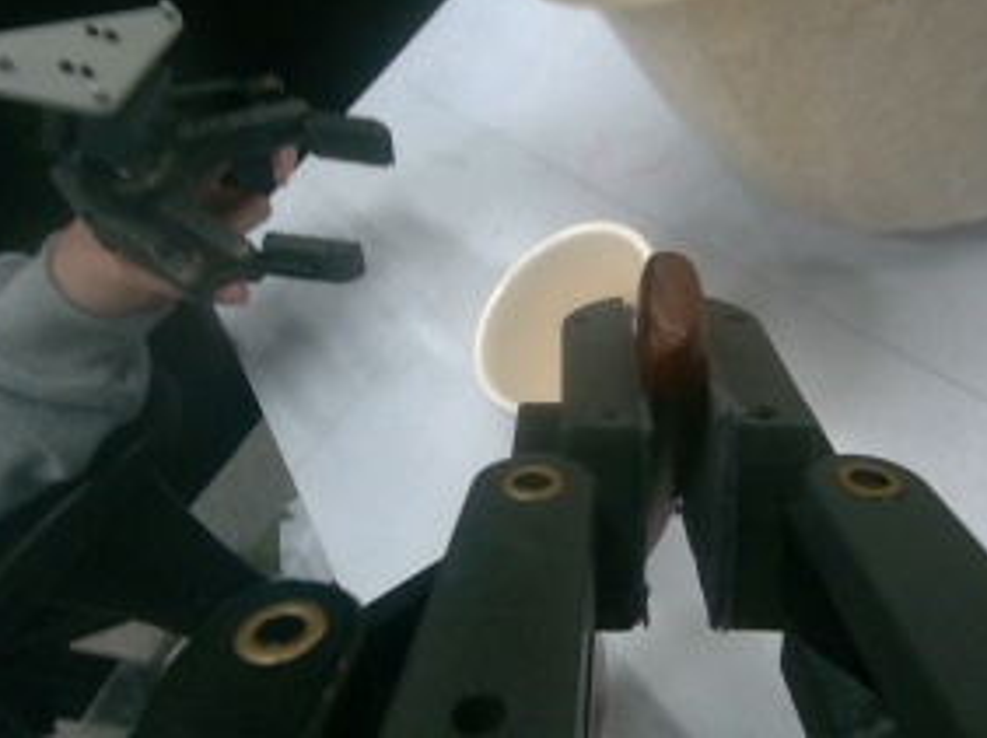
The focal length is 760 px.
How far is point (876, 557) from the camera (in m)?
0.061
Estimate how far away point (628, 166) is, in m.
0.347
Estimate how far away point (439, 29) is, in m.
0.537
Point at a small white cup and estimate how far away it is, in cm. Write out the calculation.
Position in the image: (579, 271)
Edges: (486, 392), (618, 225)
Span in pixels = √((618 − 486)² + (392 − 225)²) = 213 px
Actual span ≈ 6.2 cm
Distance from the camera = focal length × actual span / span in pixels = 760 × 6.2 / 213 = 22.1 cm
